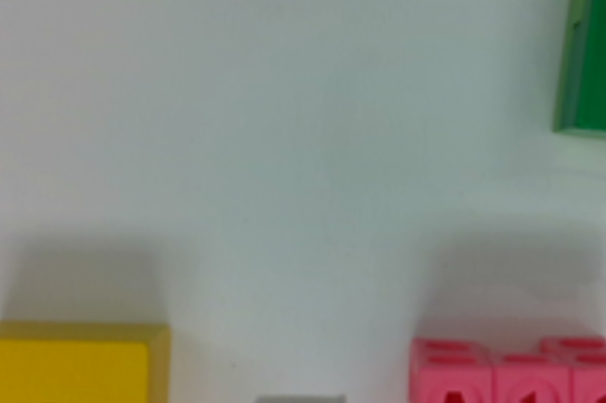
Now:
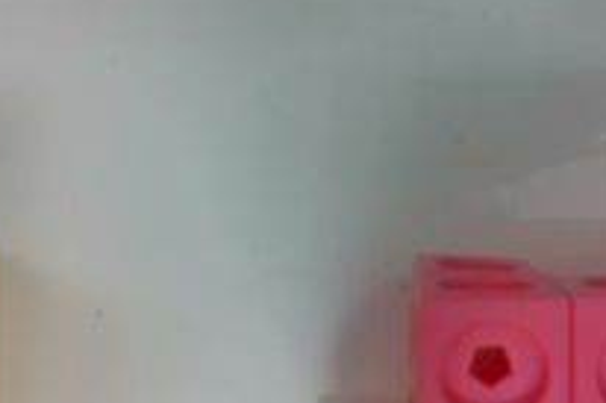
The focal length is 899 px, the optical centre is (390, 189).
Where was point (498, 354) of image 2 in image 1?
[458, 395]
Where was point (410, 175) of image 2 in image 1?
[415, 286]
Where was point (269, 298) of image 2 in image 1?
[331, 359]
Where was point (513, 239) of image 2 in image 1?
[477, 326]
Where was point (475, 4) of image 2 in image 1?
[455, 186]
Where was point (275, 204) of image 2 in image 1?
[335, 303]
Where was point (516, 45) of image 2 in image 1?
[479, 211]
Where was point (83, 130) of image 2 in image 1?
[226, 259]
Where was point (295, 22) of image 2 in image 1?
[349, 196]
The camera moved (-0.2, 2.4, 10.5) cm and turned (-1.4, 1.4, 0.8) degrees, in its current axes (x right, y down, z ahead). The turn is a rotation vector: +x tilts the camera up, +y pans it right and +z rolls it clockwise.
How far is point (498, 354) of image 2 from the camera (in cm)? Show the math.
Match in image 1: (458, 395)
Lens distortion: small
Corrected for the turn = (458, 395) rotated by (1.4, -1.4, -0.8) degrees = (438, 371)
Shift in x = 438 - 498 = -60 px
Pixels from centre = 438 - 390 = 48 px
Depth = (focal length × move right - pixels from centre × move ahead) / shift = (899 × (-0.2) - 48 × 10.5) / (-60) = (-179.8 - 504) / (-60) = -683.8 / (-60) = 11.4 cm
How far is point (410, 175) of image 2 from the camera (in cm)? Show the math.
Match in image 1: (415, 286)
Lens distortion: small
Corrected for the turn = (415, 286) rotated by (1.4, -1.4, -0.8) degrees = (394, 264)
Shift in y = 264 - 175 = 89 px
Pixels from centre = 264 - 189 = 75 px
Depth = (focal length × move down - pixels from centre × move ahead) / shift = (899 × 2.4 - 75 × 10.5) / 89 = (2157.6 - 787.5) / 89 = 1370.1 / 89 = 15.4 cm
